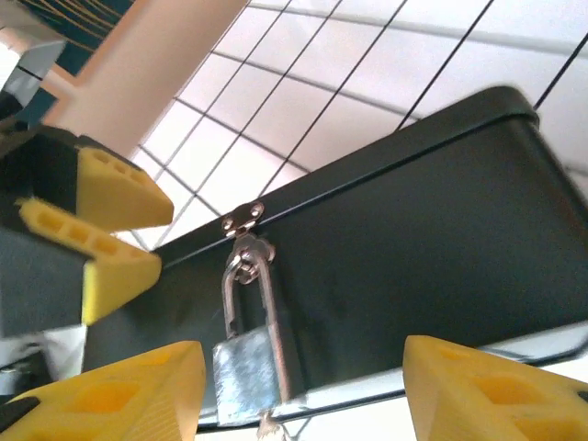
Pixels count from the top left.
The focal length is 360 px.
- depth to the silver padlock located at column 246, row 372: 4.8 inches.
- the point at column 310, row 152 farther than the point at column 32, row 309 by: 10.3 inches.
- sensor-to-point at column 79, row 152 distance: 8.0 inches.
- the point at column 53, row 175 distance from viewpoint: 8.1 inches.
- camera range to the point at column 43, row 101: 21.9 inches.
